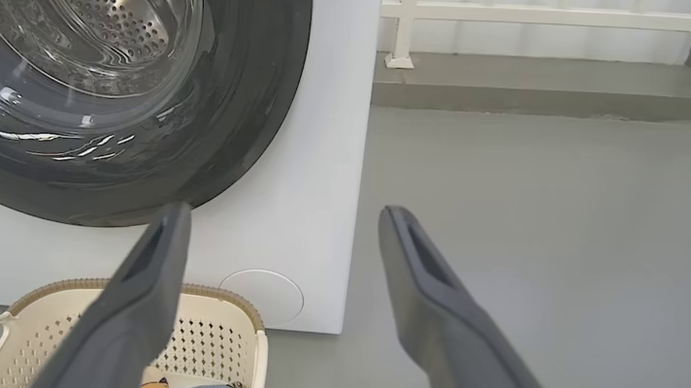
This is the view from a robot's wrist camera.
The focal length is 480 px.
Operator: Where along the depth axis is the white railing at (x=620, y=19), counting from the camera?
Robot: ~121.6 cm
Operator: Pixel (x=675, y=60) is how far from the white railing at (x=620, y=19)?
Robot: ~29.5 cm
Operator: how far apart pixel (x=159, y=0) and pixel (x=104, y=66)
Robot: ~9.9 cm
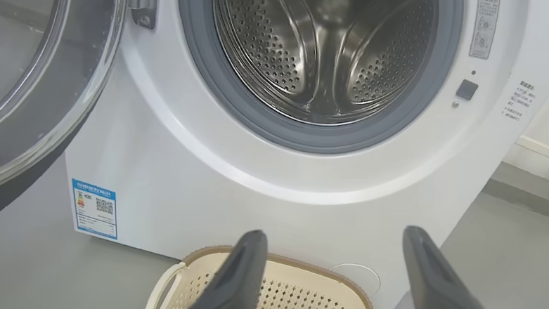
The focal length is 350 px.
Operator: Where along the depth axis is pixel (x=359, y=119), counting from the camera?
Robot: ~46.8 cm
Operator: Pixel (x=359, y=119) is how far from pixel (x=436, y=154)?
Robot: ~11.5 cm
Operator: how far apart pixel (x=546, y=147) and pixel (x=245, y=158)
Robot: ~127.0 cm
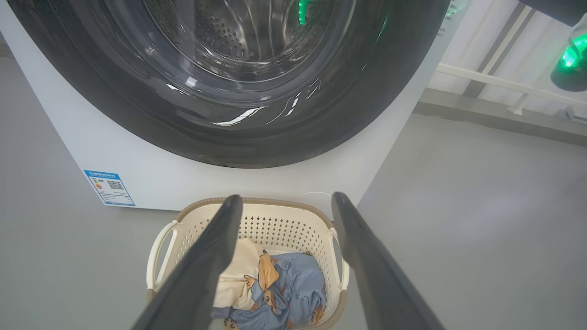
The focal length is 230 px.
Operator: Where along the depth axis is the glossy black washing machine door at (x=229, y=133), counting from the camera?
Robot: ~33.1 cm
Operator: The glossy black washing machine door at (x=229, y=133) is how far from the basket at (x=275, y=224)?
Robot: ~22.4 cm
Operator: how far apart pixel (x=152, y=224) and pixel (x=340, y=51)
Robot: ~50.7 cm
